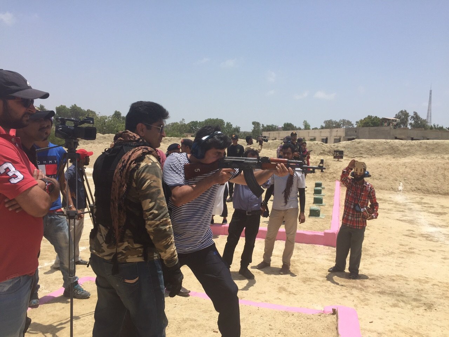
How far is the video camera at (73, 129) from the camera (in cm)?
284.4
